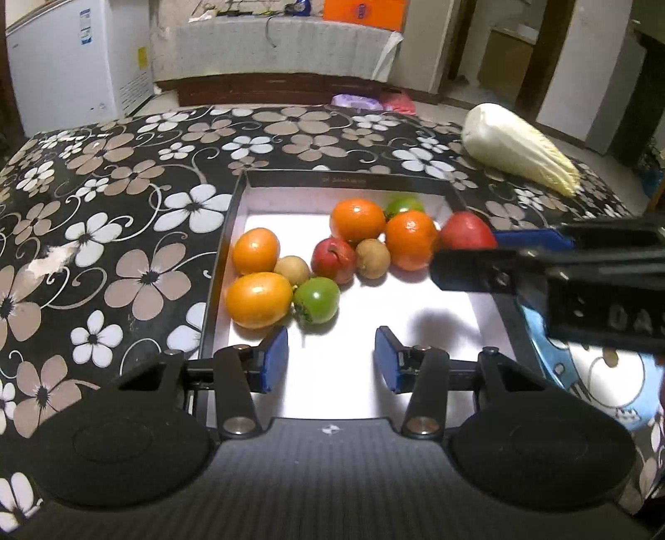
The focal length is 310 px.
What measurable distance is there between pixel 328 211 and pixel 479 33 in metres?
3.592

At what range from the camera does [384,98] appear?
1711 millimetres

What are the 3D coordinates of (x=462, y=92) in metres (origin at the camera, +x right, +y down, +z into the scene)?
(1.231, -1.596, 2.442)

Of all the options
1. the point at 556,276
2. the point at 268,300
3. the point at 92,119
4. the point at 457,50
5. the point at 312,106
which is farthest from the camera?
the point at 457,50

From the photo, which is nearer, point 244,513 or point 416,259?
point 244,513

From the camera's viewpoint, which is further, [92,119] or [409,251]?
[92,119]

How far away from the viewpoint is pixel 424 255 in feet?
0.677

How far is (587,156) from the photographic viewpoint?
2139 millimetres

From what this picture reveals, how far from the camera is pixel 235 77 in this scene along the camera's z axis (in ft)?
4.596

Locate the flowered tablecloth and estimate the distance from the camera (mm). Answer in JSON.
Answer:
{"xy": [125, 208], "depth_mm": 244}

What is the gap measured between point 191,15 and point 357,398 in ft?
7.147

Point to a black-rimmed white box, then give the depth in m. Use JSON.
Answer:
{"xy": [233, 233], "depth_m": 0.200}

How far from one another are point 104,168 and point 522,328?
43.1 centimetres

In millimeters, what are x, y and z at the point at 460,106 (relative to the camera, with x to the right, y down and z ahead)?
(1023, -1234, 2103)

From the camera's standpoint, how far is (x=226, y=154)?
1.042ft

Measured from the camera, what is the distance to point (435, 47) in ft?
5.394

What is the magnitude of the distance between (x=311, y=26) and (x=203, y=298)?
5.158 feet

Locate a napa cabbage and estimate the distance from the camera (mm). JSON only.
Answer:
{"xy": [515, 148], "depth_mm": 331}

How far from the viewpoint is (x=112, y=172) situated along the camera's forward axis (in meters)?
0.281

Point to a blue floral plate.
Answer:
(603, 374)

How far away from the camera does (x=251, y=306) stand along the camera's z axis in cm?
16.5

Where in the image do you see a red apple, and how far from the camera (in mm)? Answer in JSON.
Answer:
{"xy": [333, 261], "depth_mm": 194}
